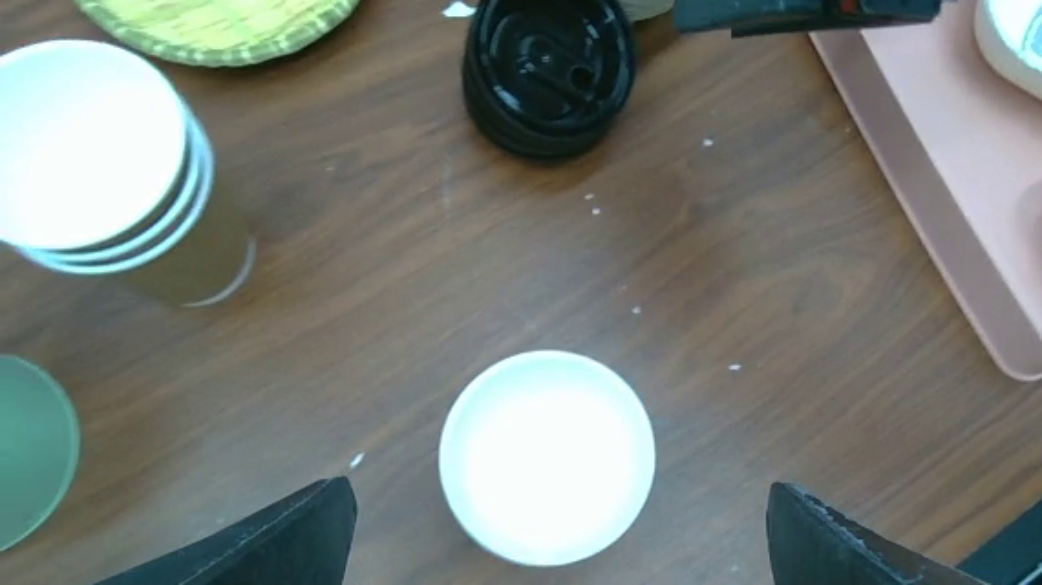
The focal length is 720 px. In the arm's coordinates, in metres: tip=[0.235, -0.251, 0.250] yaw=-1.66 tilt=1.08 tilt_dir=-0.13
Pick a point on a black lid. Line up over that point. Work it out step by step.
Black lid: at (551, 39)
Going straight down, the gripper lands at: (542, 528)
Gap right in the image ~ 0.000 m
Gap up in the image ~ 0.259 m
Image right, in the arm's axes = (cos(yaw), sin(yaw)) = (cos(-1.66), sin(-1.66)) = (-0.089, -0.996)
Image up, in the arm's axes = (-sin(yaw), cos(yaw)) = (0.996, -0.089)
Move = gap right * image right + gap up * image up = 0.000 * (-0.089, -0.996) + 0.259 * (0.996, -0.089) = (0.258, -0.023) m
New position = tip + move = (0.235, -0.251) + (0.258, -0.023) = (0.493, -0.274) m
Length of the move = sqrt(0.258**2 + (-0.023)**2) = 0.259 m
Lined up before moving (within 0.02 m)? 0.259 >= 0.02, so no
